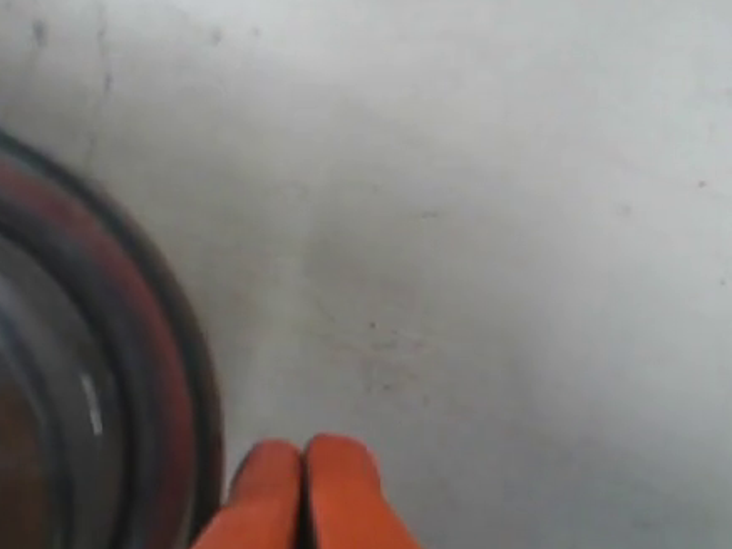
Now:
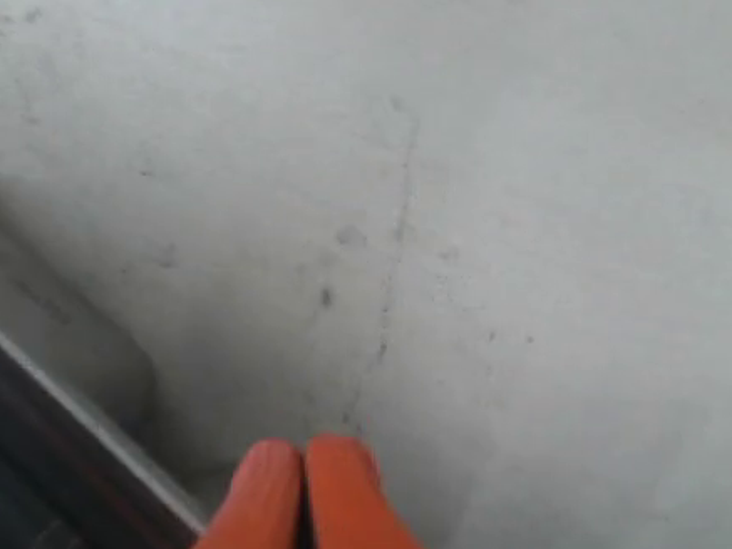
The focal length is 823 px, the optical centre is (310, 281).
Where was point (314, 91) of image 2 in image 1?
out of view
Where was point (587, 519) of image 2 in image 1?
[352, 236]
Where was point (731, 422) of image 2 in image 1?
[487, 80]
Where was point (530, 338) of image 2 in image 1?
[256, 30]
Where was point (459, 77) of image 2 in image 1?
out of view
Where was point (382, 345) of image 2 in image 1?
[107, 77]
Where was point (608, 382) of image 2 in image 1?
[348, 63]
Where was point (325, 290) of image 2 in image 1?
[36, 25]
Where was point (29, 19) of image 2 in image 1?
out of view
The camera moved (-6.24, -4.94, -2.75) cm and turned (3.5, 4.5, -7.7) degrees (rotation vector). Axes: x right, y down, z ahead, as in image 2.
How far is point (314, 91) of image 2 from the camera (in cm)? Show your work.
Match in image 1: out of view, so can't triangulate
Estimated depth ≈ 18.4 cm
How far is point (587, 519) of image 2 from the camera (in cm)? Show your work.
Match in image 1: (352, 236)
Lens distortion: small
Without the rotation = (352, 236) rotated by (-3.5, -4.5, 7.7) degrees = (290, 288)
Parallax in x = 290 - 587 = -297 px
Pixels from centre = 290 - 310 = -20 px
Depth = (focal length · move right - pixels from centre · move ahead) / parallax = (823 · (-6.24) - (-20) · (-2.75)) / (-297) = (-5135.52 - 55) / (-297) = -5190.52 / (-297) = 17.5 cm
